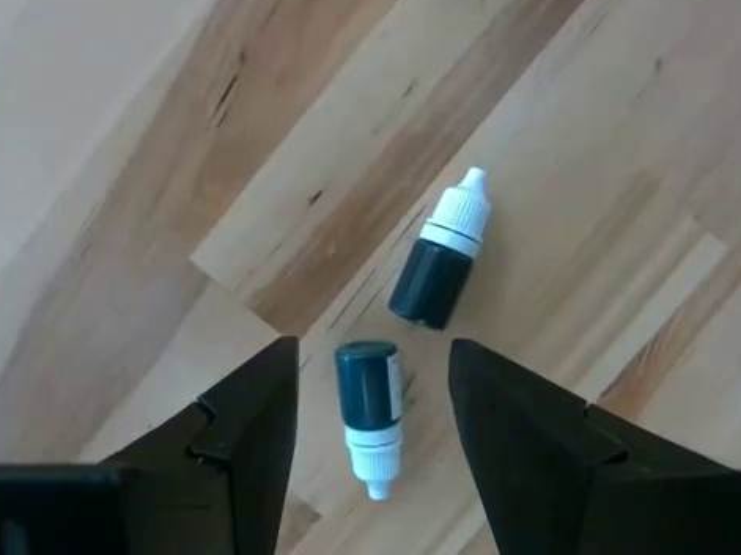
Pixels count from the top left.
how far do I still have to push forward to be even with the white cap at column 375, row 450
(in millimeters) Close to 31 mm.
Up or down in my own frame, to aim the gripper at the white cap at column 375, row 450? It's down.
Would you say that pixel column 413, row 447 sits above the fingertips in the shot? No.
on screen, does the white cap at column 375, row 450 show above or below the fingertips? The white cap at column 375, row 450 appears below the fingertips in the picture.
